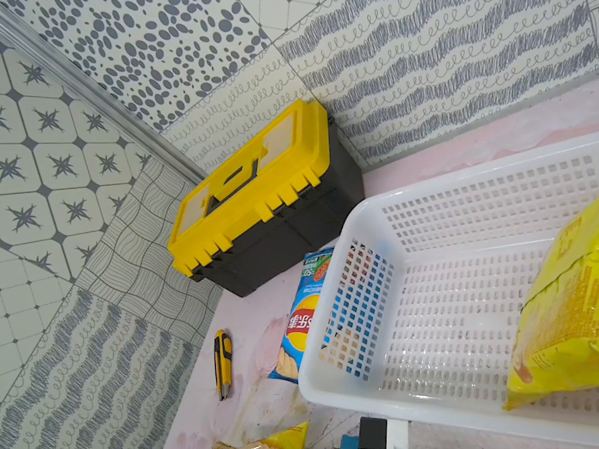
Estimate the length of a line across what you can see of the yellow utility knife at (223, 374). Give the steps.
Real size ≈ 13.6 cm
Edges: (223, 330), (223, 399)
Size in pixels = 399 - 330 = 69 px
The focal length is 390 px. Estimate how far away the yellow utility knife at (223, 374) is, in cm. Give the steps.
Distance = focal length × real size / size in pixels = 390 × 13.6 / 69 = 76.9 cm
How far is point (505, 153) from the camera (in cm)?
56.9
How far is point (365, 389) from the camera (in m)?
0.500
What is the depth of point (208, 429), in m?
0.691
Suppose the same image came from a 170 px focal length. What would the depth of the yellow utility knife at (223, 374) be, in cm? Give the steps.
Distance = focal length × real size / size in pixels = 170 × 13.6 / 69 = 33.5 cm
